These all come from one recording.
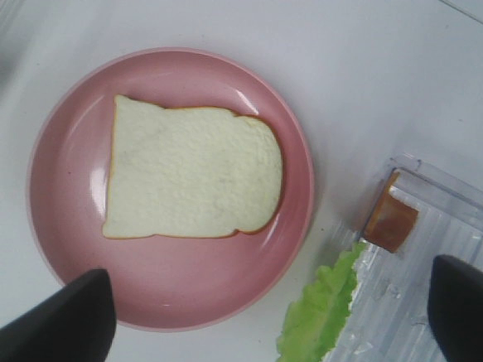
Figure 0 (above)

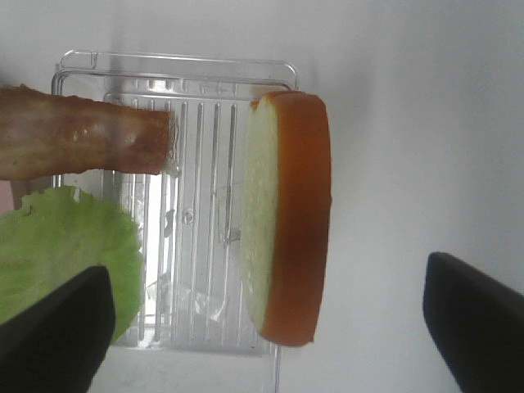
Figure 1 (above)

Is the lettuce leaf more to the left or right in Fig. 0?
Right
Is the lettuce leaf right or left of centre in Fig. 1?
Left
